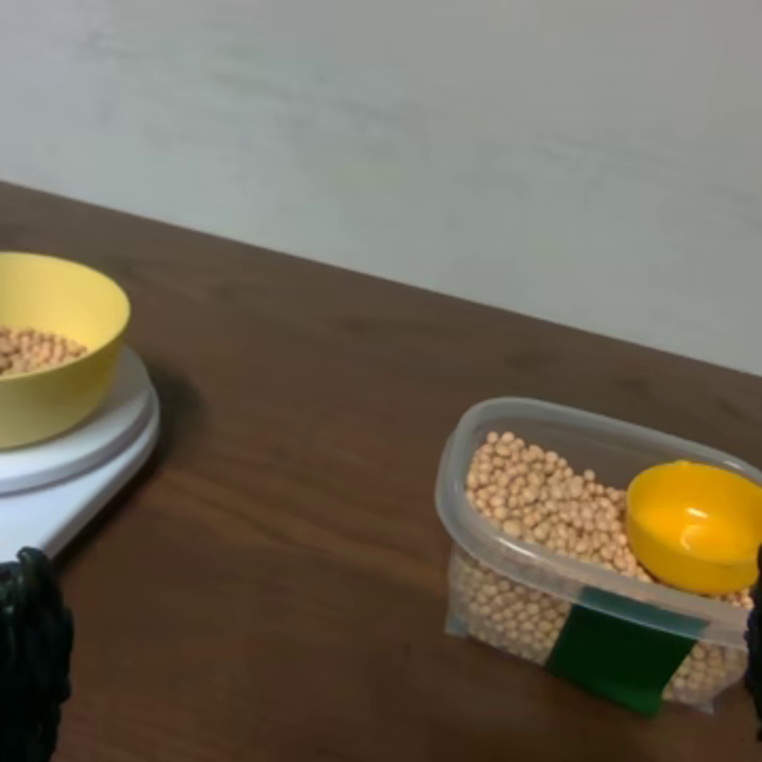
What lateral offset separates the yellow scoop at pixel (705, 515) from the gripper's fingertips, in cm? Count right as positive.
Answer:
14.1
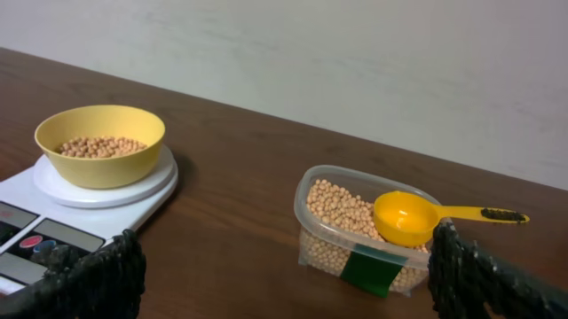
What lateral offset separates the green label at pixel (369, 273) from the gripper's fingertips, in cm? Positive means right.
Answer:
8.2
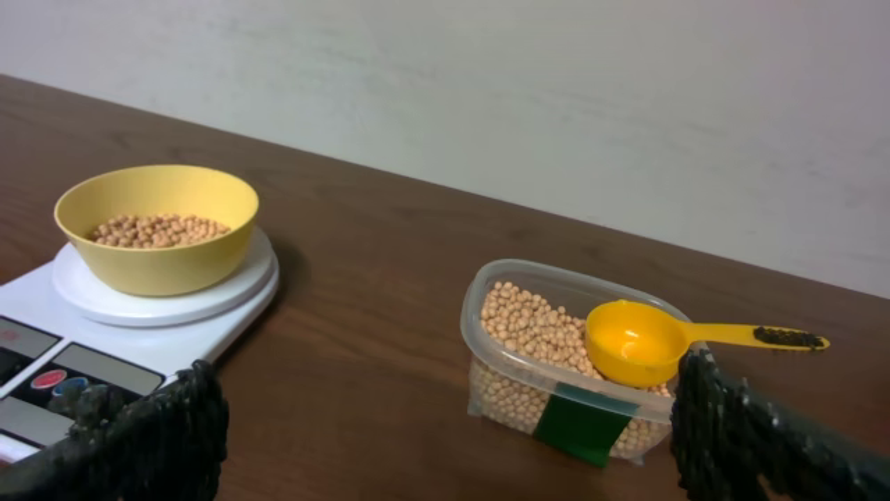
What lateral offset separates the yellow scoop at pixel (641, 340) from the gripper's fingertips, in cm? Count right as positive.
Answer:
13.8
